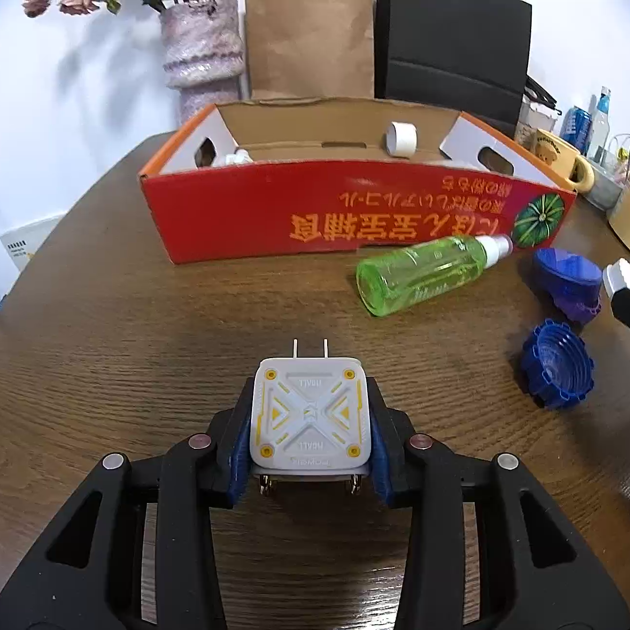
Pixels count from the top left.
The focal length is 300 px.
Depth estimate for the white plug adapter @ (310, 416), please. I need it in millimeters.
Roughly 91 mm.

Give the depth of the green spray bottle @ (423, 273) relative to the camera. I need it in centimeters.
Roughly 15.0 cm.

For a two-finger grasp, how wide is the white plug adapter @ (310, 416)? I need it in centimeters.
Roughly 3.8 cm.

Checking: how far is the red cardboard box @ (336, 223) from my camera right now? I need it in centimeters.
Roughly 18.0 cm.

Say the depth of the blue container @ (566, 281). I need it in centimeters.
Roughly 15.0 cm.

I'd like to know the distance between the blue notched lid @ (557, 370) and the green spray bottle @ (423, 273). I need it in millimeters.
Roughly 108 mm.

